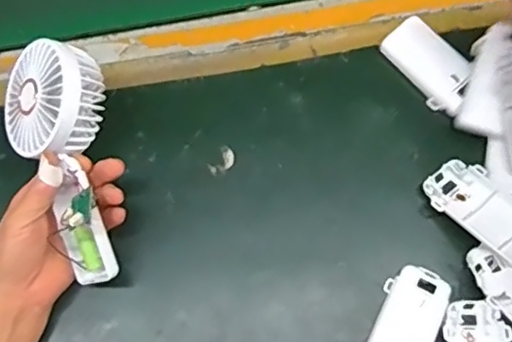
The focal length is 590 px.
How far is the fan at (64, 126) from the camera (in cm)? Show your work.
Endpoints: (58, 41), (77, 282)
True size ~ 17.4 cm
Size in pixels = sqrt((77 - 58)**2 + (282 - 41)**2) = 242 px
Distance = focal length * true size / size in pixels = 590 * 17.4 / 242 = 42.4 cm
